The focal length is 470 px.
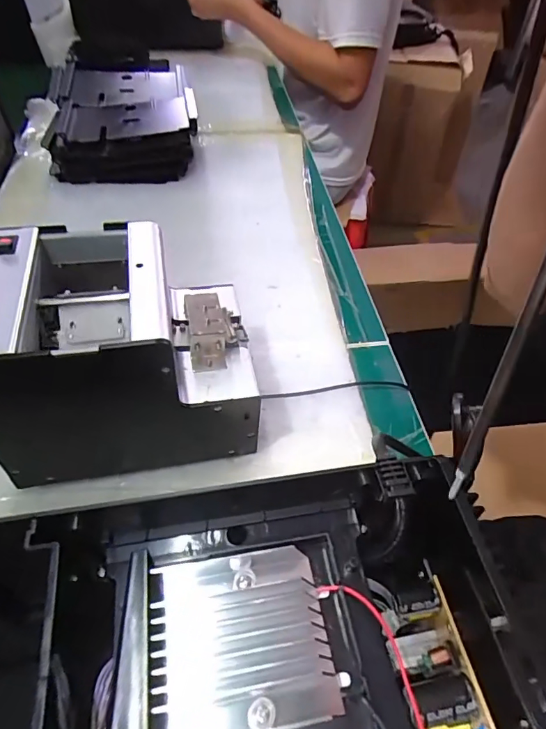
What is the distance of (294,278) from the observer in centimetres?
52.3

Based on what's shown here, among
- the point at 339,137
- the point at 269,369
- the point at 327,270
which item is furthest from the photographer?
the point at 339,137

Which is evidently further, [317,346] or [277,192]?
[277,192]

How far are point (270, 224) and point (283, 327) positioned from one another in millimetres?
178

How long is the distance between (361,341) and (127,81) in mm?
606

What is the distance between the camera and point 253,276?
0.530 metres

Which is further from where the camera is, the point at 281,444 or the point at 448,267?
the point at 448,267

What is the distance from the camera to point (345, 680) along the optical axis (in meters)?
0.202

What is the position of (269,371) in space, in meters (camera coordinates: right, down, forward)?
(-0.004, 0.006, 0.434)

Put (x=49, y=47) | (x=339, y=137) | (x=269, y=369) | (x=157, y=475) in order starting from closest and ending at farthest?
(x=157, y=475)
(x=269, y=369)
(x=49, y=47)
(x=339, y=137)

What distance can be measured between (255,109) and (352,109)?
0.257 metres

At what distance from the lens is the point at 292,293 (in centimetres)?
50.7

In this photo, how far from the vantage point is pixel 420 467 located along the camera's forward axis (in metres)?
0.229

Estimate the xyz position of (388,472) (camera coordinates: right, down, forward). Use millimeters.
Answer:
(56, 52, 226)

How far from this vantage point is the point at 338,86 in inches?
35.77

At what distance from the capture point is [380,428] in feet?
1.347

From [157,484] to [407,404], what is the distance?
8.92 inches

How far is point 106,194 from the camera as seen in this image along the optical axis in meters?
0.623

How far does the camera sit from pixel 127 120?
2.129 feet

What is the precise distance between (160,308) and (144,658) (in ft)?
0.610

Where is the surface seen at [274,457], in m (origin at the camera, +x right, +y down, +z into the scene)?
(0.001, 0.075, 0.375)

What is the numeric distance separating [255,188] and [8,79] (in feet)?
2.392
